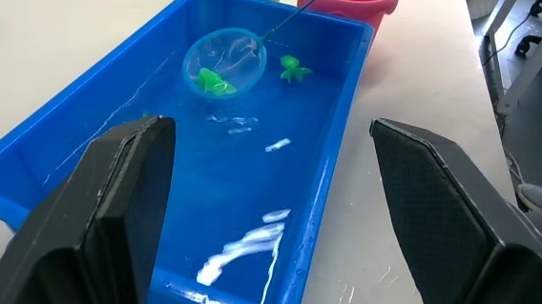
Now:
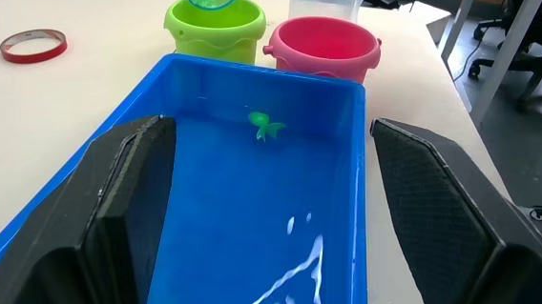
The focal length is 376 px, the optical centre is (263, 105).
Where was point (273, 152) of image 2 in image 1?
[282, 83]
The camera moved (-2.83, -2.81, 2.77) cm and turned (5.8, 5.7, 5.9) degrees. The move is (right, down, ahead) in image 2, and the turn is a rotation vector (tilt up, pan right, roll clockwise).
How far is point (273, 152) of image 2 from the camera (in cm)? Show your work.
Match in image 1: (282, 83)
Lens distortion: small
Corrected for the turn = (282, 83) rotated by (-5.8, -5.7, -5.9) degrees = (244, 121)
Disparity in y = 121 − 152 = -31 px
Pixels from centre = 121 − 105 = 16 px
Depth = (focal length × move down − pixels from centre × move ahead) / disparity = (376 × (-2.81) − 16 × 2.77) / (-31) = (-1056.56 − 44.32) / (-31) = -1100.88 / (-31) = 35.5 cm
